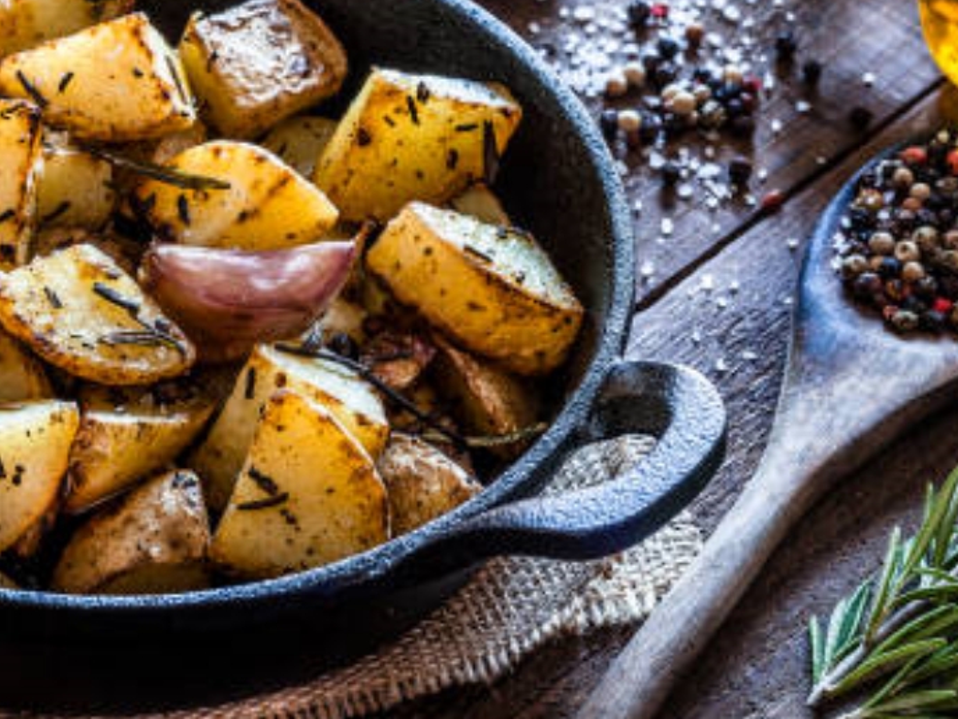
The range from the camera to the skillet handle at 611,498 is 45.8 centimetres.
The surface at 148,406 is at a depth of 49.9 centimetres.
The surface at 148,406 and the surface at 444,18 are 10.7 centimetres apart.
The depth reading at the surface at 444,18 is 56.1 centimetres.
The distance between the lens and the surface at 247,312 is 50.5 centimetres.
